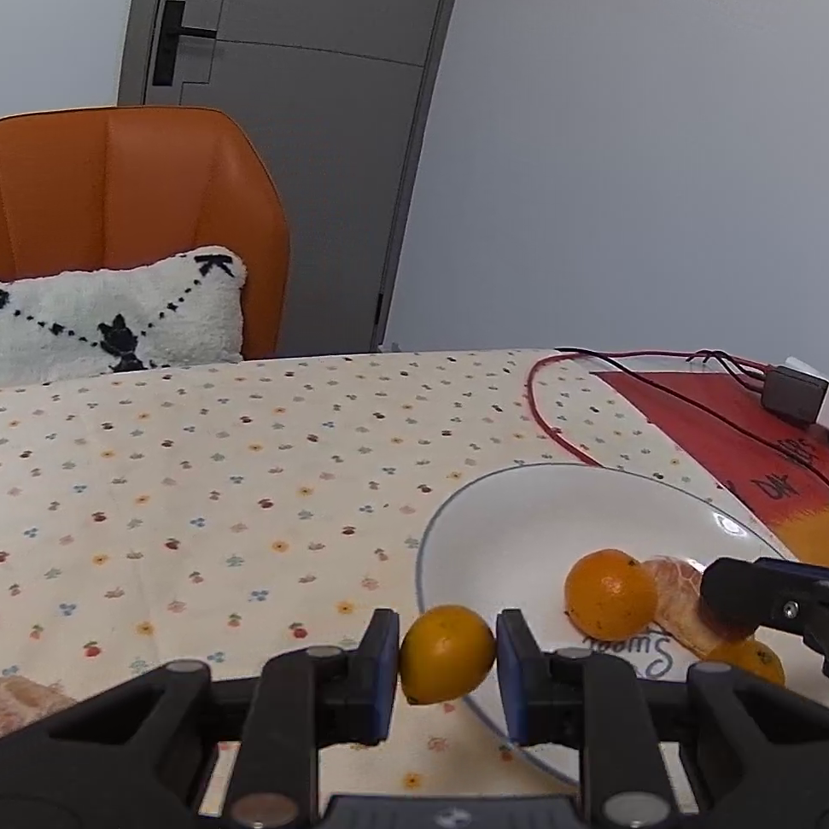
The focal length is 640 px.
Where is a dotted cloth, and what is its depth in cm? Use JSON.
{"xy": [119, 501], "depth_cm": 29.5}
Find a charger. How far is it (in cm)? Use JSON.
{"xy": [813, 399], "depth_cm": 55.6}
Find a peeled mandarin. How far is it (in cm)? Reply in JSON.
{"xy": [16, 705], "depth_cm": 17.4}
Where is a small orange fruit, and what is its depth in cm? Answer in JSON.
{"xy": [446, 654], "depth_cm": 13.2}
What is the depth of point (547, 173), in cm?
128.5
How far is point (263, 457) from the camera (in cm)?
35.4
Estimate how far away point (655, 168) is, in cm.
103.3
